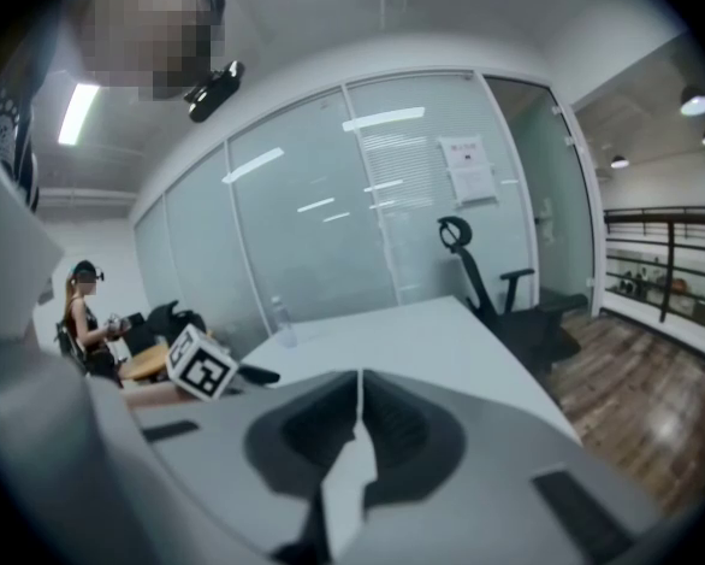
When point <487, 148> and point <249, 151> are compared by camera distance, the farther is point <249, 151>.
Relative to the camera, point <415, 200> sits at a depth of 1074 millimetres.
From the lens, point <400, 227> is about 1124 millimetres away.
A straight line from point <400, 227> to point <341, 128> would be 829 millimetres long.
